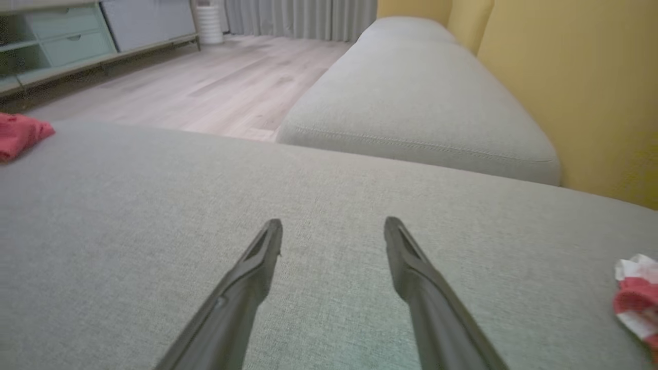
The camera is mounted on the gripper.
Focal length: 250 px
Estimate the camera's range to the spot at pixel (386, 294). Give it in cm. No need to be exact. Answer in a sentence.
The camera sees the spot at pixel (386, 294) at a depth of 17cm.
In the actual world, the spot at pixel (74, 194) is how far from the spot at pixel (110, 263) (cm)? No need to be exact. Answer in a sentence.
The real-world distance between the spot at pixel (74, 194) and the spot at pixel (110, 263) is approximately 13cm.
Order the spot at pixel (110, 263) and the spot at pixel (74, 194) by distance to the camera: which is closest? Answer in a sentence.
Between the spot at pixel (110, 263) and the spot at pixel (74, 194), the one more in the foreground is the spot at pixel (110, 263).
